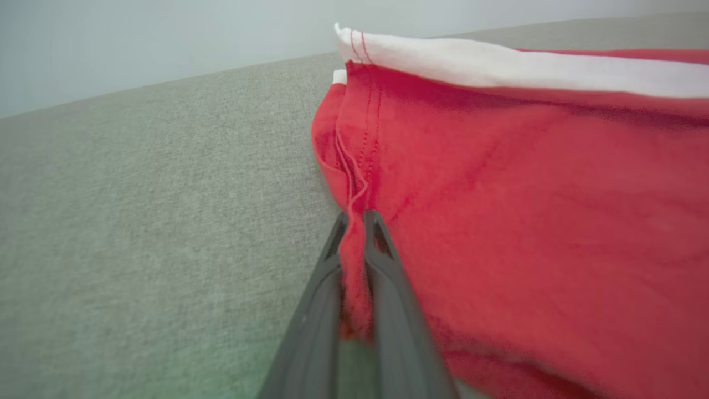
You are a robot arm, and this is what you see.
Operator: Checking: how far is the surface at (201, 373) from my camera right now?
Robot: Around 6.9cm.
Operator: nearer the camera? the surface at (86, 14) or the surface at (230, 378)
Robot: The surface at (230, 378).
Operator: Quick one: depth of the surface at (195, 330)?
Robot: Around 7.7cm.
